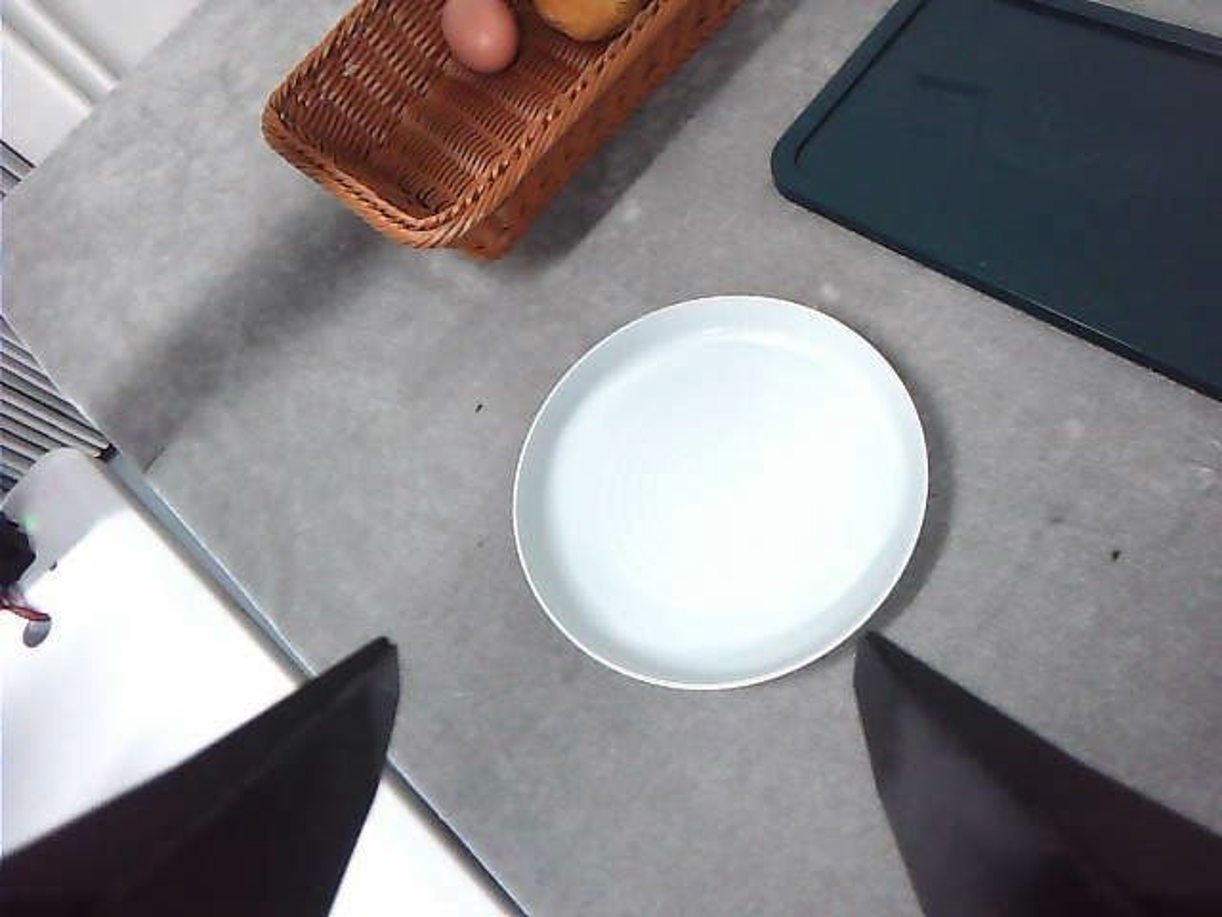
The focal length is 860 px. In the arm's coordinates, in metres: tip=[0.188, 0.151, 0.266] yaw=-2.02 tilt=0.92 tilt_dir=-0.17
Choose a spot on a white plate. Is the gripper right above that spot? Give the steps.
White plate: at (718, 488)
Going straight down, the gripper lands at: (842, 828)
Gap right in the picture ~ -0.037 m
Gap up in the picture ~ 0.141 m
Picture right, in the arm's axes = (cos(yaw), sin(yaw)) = (cos(-2.02), sin(-2.02)) = (-0.434, -0.901)
Picture up, in the arm's axes = (-sin(yaw), cos(yaw)) = (0.901, -0.434)
Move = gap right * picture right + gap up * picture up = -0.037 * (-0.434, -0.901) + 0.141 * (0.901, -0.434) = (0.143, -0.028) m
Goal = tip + move = (0.188, 0.151) + (0.143, -0.028) = (0.331, 0.123) m
Distance to move = sqrt(0.143**2 + (-0.028)**2) = 0.146 m
Lined up (within 0.02 m)? 0.146 >= 0.02, so no
